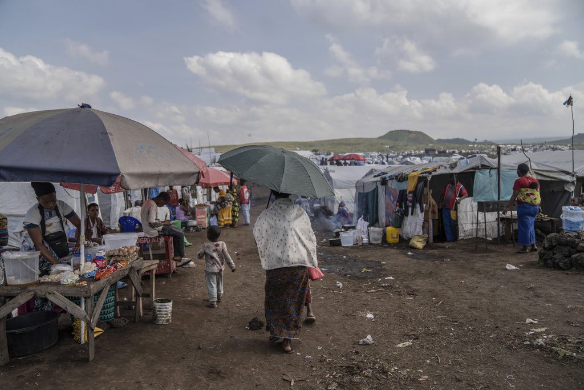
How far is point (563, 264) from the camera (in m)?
7.74
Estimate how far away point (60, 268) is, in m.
4.34
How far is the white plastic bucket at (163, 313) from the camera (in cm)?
540.6
